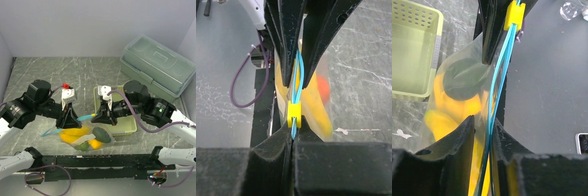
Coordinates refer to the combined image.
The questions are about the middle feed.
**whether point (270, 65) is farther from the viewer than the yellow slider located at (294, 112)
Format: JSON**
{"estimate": true}

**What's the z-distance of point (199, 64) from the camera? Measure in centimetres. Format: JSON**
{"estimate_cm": 59.5}

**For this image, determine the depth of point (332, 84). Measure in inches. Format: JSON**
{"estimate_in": 19.6}

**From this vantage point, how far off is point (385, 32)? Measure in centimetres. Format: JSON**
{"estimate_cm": 53.1}

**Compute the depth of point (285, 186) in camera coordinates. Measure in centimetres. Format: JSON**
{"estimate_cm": 6.8}

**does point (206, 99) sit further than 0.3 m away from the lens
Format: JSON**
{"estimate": true}

